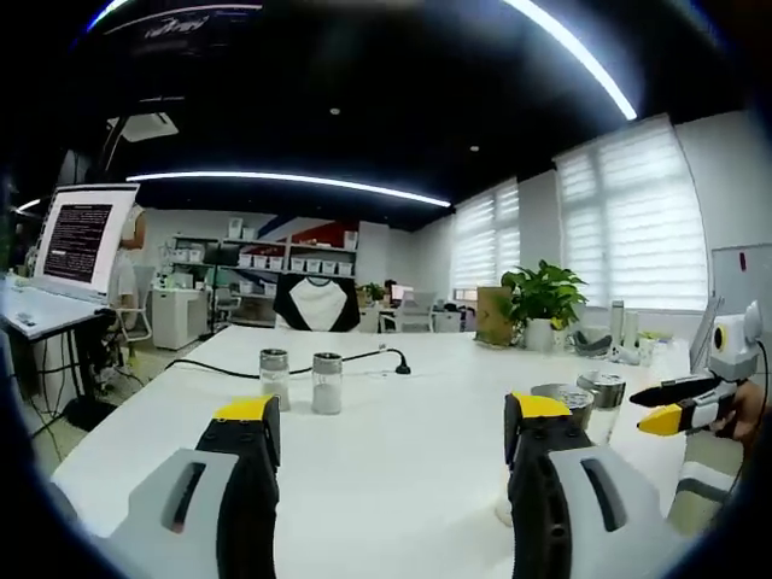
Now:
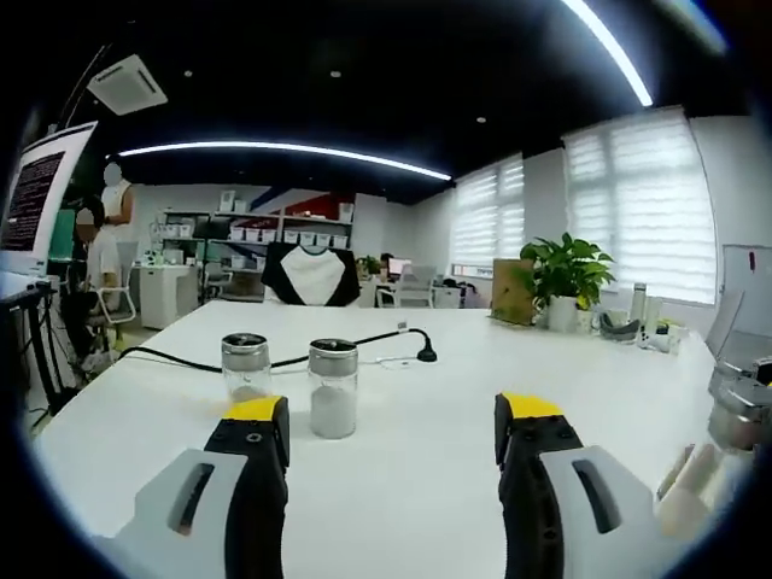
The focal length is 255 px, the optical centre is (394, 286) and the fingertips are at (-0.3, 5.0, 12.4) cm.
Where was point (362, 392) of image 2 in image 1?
[349, 398]
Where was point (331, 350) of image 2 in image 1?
[326, 358]
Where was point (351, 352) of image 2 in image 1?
[337, 362]
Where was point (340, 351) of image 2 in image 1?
[333, 359]
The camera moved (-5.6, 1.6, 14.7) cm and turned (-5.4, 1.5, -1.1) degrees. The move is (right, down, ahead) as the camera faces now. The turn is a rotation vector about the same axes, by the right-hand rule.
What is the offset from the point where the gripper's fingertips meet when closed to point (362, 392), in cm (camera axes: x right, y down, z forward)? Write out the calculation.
In image 1: (349, 398)
Lens distortion: too large to triangulate
Estimated depth ≈ 30.3 cm
Right of the camera ≈ -4.1 cm
Down from the camera ≈ 13.4 cm
Offset = (right, down, depth) − fingertips = (-4.1, 13.4, 30.3) − (-0.3, 5.0, 12.4) = (-3.8, 8.4, 17.9) cm
Between the fingers? no
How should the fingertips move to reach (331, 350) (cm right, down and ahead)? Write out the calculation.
In image 1: (326, 358)
Lens distortion: too large to triangulate
Estimated depth ≈ 20.5 cm
Right of the camera ≈ -5.3 cm
Down from the camera ≈ 5.3 cm
Offset = (right, down, depth) − fingertips = (-5.3, 5.3, 20.5) − (-0.3, 5.0, 12.4) = (-5.0, 0.3, 8.1) cm
Between the fingers? no
